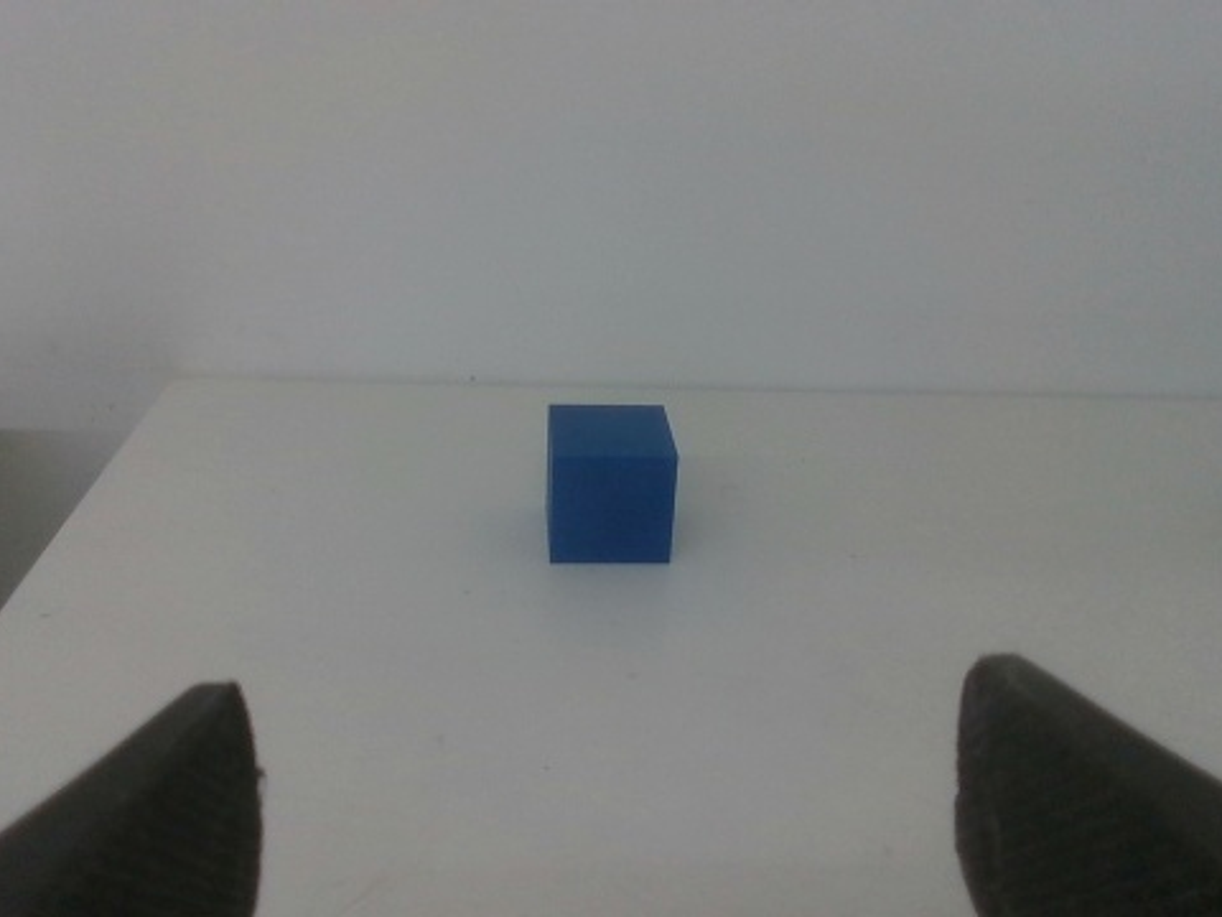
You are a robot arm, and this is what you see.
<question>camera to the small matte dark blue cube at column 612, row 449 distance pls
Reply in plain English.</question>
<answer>In this image, the depth of the small matte dark blue cube at column 612, row 449 is roughly 47.1 centimetres.</answer>
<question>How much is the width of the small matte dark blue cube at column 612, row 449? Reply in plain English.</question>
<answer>The span of the small matte dark blue cube at column 612, row 449 from edge to edge is 5.2 centimetres.</answer>
